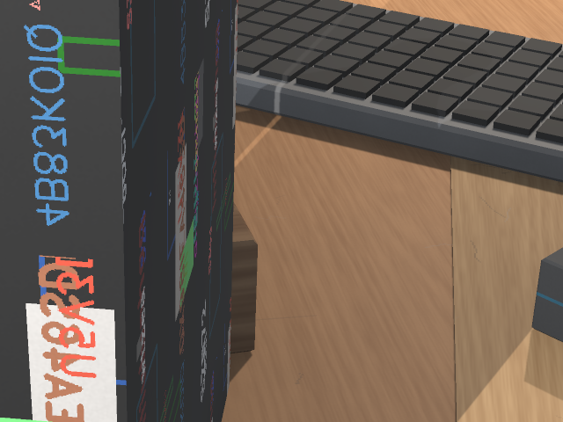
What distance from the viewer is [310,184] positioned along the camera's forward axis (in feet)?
1.85

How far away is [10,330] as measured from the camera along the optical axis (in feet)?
0.76

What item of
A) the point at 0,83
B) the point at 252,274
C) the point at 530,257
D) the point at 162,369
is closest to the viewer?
the point at 0,83

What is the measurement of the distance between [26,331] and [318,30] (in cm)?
47.1

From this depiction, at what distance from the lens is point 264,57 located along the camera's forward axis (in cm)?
64.2

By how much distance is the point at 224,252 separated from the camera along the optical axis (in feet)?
1.27

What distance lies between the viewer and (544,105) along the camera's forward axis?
602 mm

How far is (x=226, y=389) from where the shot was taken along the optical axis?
42.4 centimetres

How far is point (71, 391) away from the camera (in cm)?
23.7

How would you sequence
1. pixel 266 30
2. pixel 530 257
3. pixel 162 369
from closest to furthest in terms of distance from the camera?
pixel 162 369, pixel 530 257, pixel 266 30

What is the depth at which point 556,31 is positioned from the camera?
745mm

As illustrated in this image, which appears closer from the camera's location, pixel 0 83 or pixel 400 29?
pixel 0 83

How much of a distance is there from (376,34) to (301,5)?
0.179ft

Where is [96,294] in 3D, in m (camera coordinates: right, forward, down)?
(-0.031, 0.228, 0.014)

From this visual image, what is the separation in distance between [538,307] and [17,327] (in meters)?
0.27

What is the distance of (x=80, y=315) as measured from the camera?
230 mm

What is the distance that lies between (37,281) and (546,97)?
420 millimetres

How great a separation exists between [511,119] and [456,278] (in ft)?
0.38

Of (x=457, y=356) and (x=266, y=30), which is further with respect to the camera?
(x=266, y=30)

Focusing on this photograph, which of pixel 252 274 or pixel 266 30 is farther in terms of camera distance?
pixel 266 30

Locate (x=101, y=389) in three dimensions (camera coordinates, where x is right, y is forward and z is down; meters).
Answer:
(-0.031, 0.237, 0.031)

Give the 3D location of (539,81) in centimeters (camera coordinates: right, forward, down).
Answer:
(11.9, 62.9, -6.0)

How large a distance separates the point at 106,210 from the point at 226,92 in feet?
0.48
